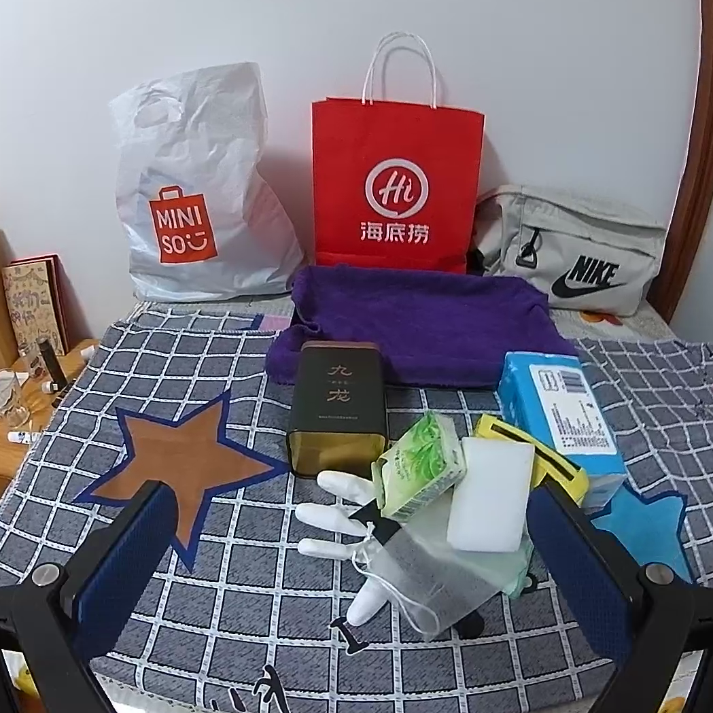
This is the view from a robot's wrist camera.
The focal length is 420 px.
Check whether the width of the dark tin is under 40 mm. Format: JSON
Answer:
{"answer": false}
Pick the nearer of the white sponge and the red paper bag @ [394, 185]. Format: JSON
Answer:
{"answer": "white sponge"}
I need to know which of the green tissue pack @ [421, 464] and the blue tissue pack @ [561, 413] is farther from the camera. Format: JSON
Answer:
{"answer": "blue tissue pack"}
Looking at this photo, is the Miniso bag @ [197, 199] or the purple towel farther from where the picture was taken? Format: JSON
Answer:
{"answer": "purple towel"}
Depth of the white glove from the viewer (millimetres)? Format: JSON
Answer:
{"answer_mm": 307}
